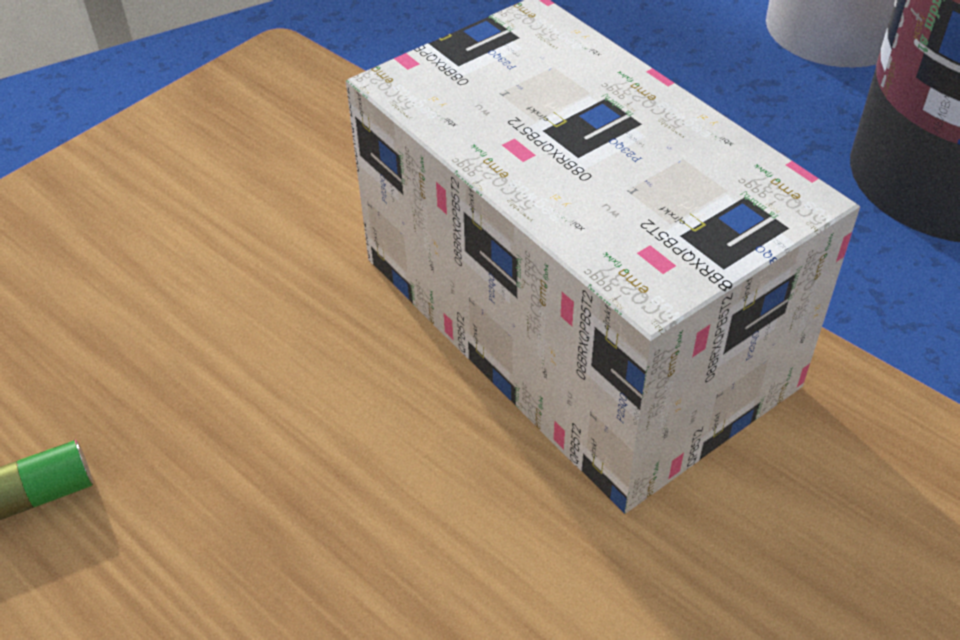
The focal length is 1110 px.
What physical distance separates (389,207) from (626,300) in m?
0.107

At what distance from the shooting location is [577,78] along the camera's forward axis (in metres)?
0.328

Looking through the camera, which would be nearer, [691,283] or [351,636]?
[691,283]

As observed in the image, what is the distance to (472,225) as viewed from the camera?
0.307m

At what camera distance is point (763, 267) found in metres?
0.275

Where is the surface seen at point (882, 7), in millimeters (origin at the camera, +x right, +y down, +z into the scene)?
(158, -123, 438)

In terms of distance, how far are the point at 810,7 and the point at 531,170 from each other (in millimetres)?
206

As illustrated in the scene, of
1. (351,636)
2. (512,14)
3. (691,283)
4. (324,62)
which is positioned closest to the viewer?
(691,283)

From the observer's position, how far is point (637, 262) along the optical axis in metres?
0.276

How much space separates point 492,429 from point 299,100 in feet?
0.595

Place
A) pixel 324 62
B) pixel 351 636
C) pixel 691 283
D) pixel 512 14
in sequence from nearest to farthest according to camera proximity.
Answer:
1. pixel 691 283
2. pixel 351 636
3. pixel 512 14
4. pixel 324 62

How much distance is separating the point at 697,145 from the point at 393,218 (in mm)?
99

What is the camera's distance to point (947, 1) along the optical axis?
33.8 cm

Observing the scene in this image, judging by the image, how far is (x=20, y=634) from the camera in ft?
0.966

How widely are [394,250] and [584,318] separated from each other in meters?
0.100

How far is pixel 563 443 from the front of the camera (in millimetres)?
326

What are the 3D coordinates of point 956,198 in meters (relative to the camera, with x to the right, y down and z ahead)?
(0.161, -0.041, 0.376)

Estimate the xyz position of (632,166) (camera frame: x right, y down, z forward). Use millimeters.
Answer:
(41, -41, 301)

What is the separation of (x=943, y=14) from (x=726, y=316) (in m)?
0.138

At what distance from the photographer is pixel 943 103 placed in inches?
14.03

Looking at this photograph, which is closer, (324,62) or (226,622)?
(226,622)

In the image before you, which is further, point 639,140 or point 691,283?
point 639,140

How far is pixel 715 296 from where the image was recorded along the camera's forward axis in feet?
0.881
